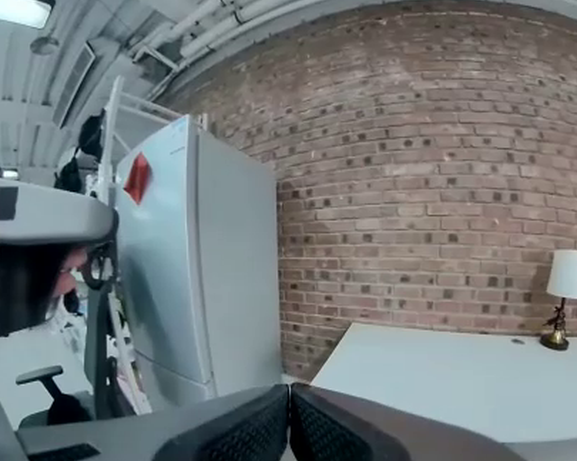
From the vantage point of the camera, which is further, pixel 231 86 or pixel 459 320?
pixel 231 86

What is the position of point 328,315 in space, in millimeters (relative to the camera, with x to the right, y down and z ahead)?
(198, 415, 997)

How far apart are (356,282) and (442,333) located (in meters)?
0.448

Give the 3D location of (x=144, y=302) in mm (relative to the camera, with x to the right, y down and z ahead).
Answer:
(-536, 245, 685)

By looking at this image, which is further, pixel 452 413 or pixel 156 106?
pixel 156 106

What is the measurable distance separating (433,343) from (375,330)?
9.93 inches

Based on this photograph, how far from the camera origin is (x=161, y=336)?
64.2 cm

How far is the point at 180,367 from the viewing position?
602mm

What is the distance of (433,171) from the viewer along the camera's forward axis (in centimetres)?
82.5

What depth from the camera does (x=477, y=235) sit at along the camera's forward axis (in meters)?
0.728

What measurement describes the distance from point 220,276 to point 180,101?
1673 mm

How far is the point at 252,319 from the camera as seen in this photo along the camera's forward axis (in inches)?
33.09

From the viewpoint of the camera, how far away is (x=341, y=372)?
0.533 metres

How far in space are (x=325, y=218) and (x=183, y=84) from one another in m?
1.697

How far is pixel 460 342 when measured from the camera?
63.3 cm

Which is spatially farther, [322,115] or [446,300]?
[322,115]

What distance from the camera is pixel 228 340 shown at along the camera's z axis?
2.263ft
